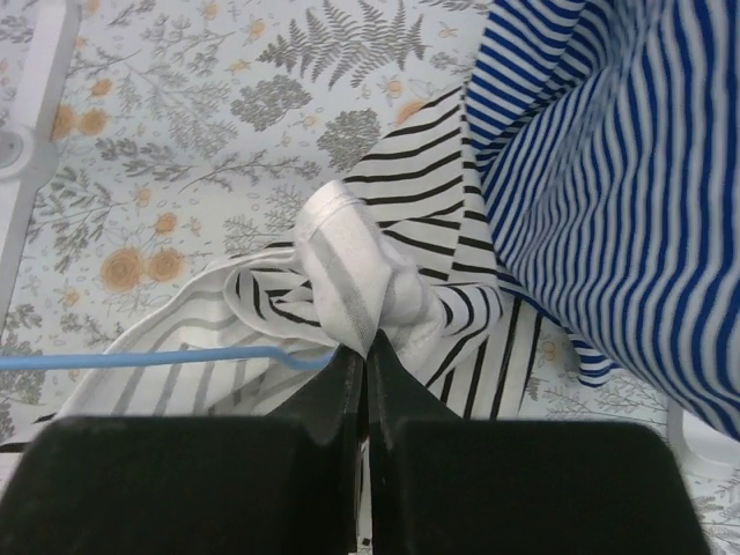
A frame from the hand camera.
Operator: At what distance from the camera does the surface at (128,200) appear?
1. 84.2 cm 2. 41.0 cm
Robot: 2
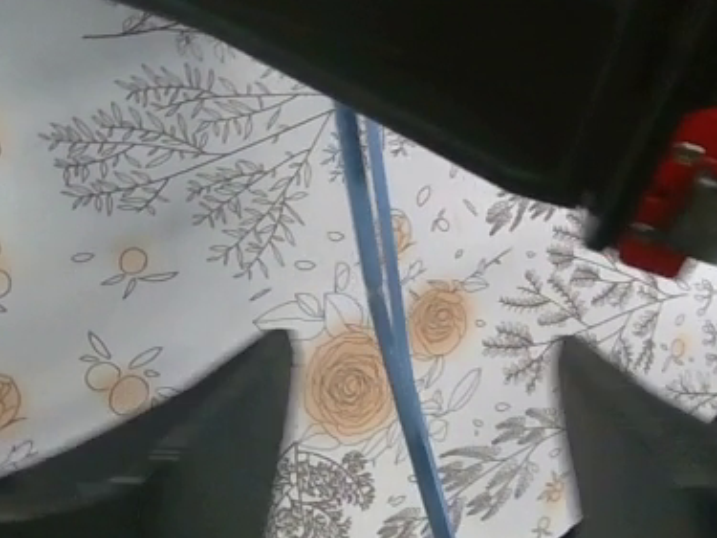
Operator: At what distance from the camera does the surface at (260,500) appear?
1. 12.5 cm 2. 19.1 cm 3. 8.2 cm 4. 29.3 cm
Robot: 1
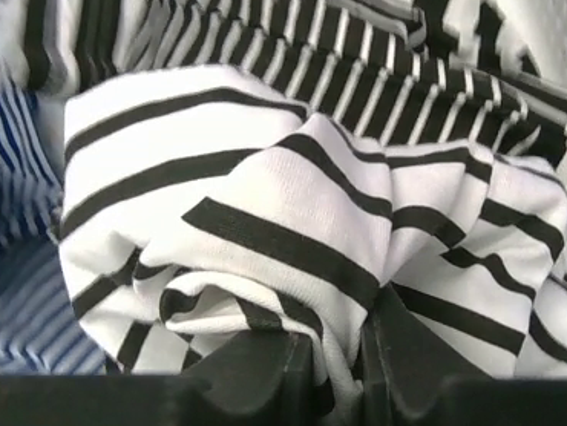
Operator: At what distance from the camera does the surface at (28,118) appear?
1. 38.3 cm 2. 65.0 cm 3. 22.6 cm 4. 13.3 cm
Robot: 1
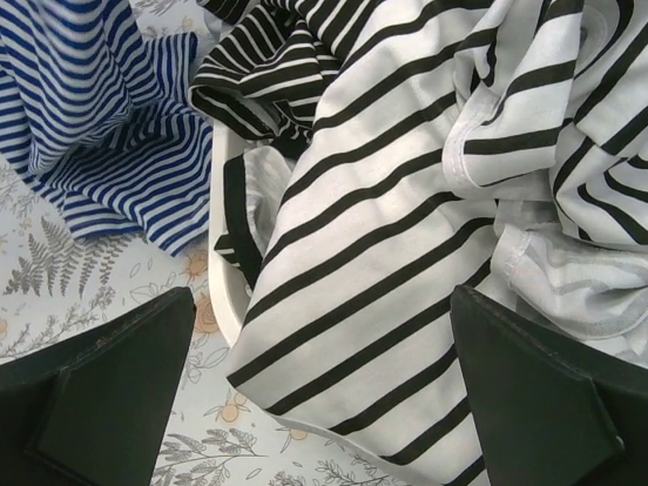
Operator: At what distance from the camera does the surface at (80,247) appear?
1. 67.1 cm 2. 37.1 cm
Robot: 2
